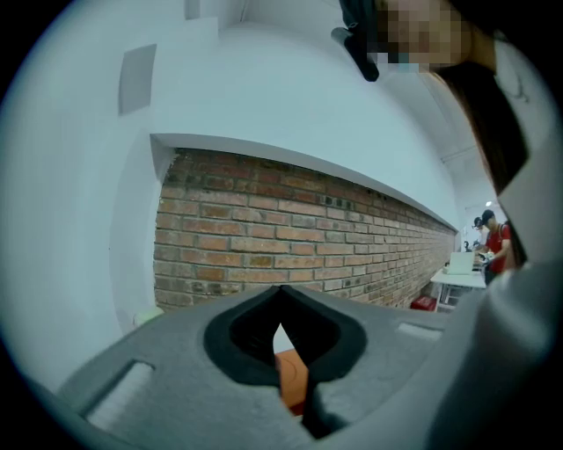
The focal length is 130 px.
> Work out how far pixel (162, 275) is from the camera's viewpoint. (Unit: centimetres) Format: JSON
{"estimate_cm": 38.4}
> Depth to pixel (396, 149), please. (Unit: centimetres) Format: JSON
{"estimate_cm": 68.1}
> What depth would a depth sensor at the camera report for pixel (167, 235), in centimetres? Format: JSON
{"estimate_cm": 40.7}
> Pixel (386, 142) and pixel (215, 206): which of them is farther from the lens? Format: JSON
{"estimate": "pixel (386, 142)"}
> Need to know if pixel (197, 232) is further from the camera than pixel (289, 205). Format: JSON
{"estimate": false}
